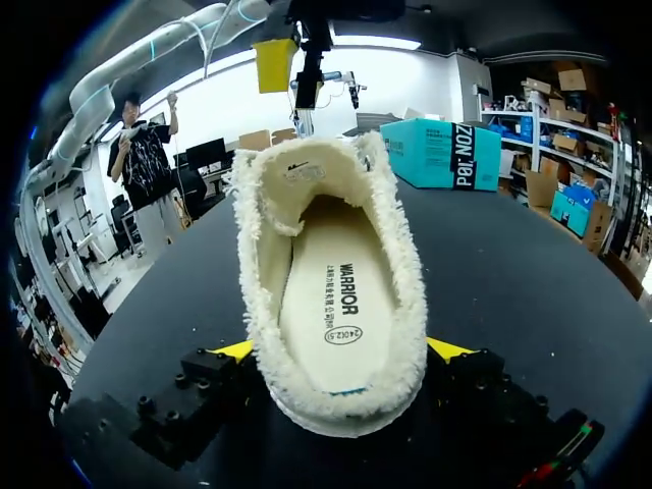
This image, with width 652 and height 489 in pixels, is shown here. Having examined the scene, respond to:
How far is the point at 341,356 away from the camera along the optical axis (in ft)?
0.263

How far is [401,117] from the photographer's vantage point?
2.636 metres

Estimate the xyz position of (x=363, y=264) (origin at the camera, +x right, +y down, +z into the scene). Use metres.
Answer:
(0.014, 0.003, 0.125)

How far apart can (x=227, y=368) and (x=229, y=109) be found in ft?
11.371

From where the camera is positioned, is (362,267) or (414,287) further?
(362,267)

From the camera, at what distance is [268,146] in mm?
1531

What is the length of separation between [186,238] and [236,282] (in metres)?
0.210

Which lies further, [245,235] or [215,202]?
[215,202]

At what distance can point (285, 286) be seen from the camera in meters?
0.117

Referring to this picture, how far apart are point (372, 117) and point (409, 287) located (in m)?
3.266

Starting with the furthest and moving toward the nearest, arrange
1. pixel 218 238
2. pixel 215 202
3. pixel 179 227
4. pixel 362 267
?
1. pixel 215 202
2. pixel 179 227
3. pixel 218 238
4. pixel 362 267

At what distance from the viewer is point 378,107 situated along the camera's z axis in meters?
2.556

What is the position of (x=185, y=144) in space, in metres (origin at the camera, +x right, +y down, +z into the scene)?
(-2.396, -1.801, 2.321)

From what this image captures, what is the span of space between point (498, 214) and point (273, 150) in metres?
0.341

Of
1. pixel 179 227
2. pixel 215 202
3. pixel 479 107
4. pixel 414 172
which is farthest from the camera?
pixel 479 107

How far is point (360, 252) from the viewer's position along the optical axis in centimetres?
13.2

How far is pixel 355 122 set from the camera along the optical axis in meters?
2.627

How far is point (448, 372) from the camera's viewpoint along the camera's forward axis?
0.065 metres

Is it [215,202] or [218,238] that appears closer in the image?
[218,238]

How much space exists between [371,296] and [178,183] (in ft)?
8.152

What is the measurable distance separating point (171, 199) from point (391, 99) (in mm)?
3125

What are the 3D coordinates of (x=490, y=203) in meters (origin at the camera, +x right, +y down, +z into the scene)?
(0.286, -0.107, 0.323)

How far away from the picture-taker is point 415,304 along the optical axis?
2.86 inches
